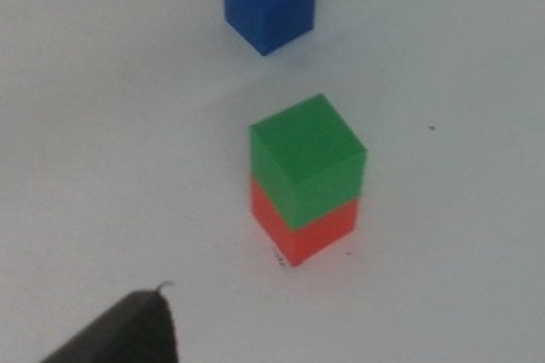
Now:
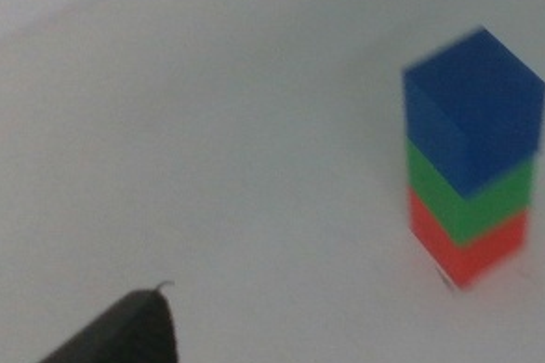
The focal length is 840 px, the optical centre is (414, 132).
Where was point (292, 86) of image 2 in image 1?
[142, 69]
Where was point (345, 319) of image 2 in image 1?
[185, 294]
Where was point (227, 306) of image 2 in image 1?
[71, 281]
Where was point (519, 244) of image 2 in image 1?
[350, 227]
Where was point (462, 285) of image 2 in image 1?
[295, 263]
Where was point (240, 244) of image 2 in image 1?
[85, 222]
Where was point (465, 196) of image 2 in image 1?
[299, 187]
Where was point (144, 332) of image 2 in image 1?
on the gripper
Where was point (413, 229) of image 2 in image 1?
[254, 212]
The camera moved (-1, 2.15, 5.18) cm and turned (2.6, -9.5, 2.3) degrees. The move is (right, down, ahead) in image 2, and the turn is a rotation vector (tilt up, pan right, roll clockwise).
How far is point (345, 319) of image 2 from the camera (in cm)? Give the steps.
In image 1: (185, 294)
Lens distortion: small
Corrected for the turn = (185, 294) rotated by (-2.6, 9.5, -2.3) degrees = (335, 335)
Parallax in y = 335 - 319 = 16 px
Pixels from centre = 335 - 132 = 203 px
Depth = (focal length × move down - pixels from centre × move ahead) / parallax = (840 × 2.15 - 203 × 5.18) / 16 = (1806 - 1051.54) / 16 = 754.46 / 16 = 47.2 cm
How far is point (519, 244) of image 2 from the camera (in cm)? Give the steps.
In image 1: (350, 227)
Lens distortion: small
Corrected for the turn = (350, 227) rotated by (-2.6, 9.5, -2.3) degrees = (494, 266)
Parallax in x = 494 - 519 = -25 px
Pixels from centre = 494 - 414 = 80 px
Depth = (focal length × move right - pixels from centre × move ahead) / parallax = (840 × (-1) - 80 × 5.18) / (-25) = (-840 - 414.4) / (-25) = -1254.4 / (-25) = 50.2 cm
